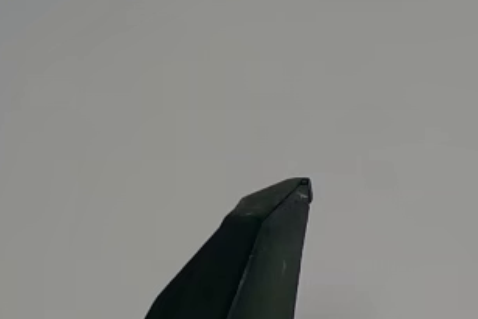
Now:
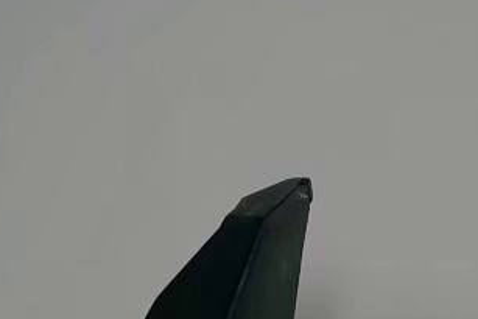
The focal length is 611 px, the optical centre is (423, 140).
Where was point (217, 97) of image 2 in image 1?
[341, 97]
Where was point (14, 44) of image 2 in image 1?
[158, 42]
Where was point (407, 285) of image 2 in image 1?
out of view
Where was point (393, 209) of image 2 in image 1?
out of view
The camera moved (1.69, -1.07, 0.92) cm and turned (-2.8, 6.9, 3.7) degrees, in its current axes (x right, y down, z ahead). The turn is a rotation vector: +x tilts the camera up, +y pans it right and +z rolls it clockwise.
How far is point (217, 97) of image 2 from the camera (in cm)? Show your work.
Same point in image 1: (341, 97)
Lens distortion: small
Without the rotation = (341, 97) rotated by (2.8, -6.9, -3.7) degrees = (260, 73)
Disparity in x = 260 − 217 = 43 px
Pixels from centre = 260 − 423 = -163 px
Depth = (focal length × move right − pixels from centre × move ahead) / disparity = (611 × 1.69 − (-163) × 0.92) / 43 = (1032.59 − (-149.96)) / 43 = 1182.55 / 43 = 27.5 cm
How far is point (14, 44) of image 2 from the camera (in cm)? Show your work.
Same point in image 1: (158, 42)
Lens distortion: too large to triangulate
Depth ≈ 30.9 cm
